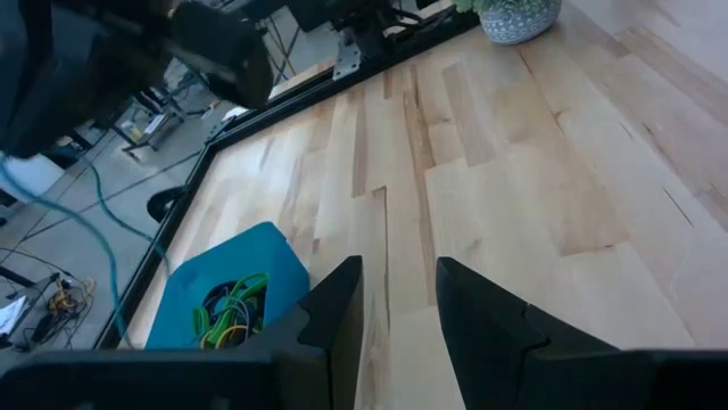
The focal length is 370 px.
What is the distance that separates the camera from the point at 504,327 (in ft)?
0.214

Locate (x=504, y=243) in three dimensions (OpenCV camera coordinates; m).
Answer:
(0.106, 0.027, 0.284)

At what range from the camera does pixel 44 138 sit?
0.598ft

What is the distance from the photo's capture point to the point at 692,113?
278 millimetres

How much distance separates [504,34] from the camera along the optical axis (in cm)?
44.5

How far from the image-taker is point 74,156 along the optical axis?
14.967 ft

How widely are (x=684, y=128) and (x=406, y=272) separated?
237mm

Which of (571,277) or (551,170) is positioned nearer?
(571,277)

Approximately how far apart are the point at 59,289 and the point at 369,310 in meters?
3.376

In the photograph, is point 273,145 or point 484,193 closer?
point 484,193

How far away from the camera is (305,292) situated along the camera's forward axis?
1.114 feet

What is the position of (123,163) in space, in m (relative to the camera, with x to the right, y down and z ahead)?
(-2.854, -0.528, 4.274)

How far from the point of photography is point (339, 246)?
0.371m

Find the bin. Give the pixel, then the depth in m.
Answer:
[228, 298], 0.339 m

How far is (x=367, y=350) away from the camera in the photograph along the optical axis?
0.279m

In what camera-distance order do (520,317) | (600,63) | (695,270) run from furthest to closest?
(600,63), (695,270), (520,317)

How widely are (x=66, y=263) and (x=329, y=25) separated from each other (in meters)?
3.642

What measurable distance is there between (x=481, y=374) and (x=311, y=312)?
0.037 metres
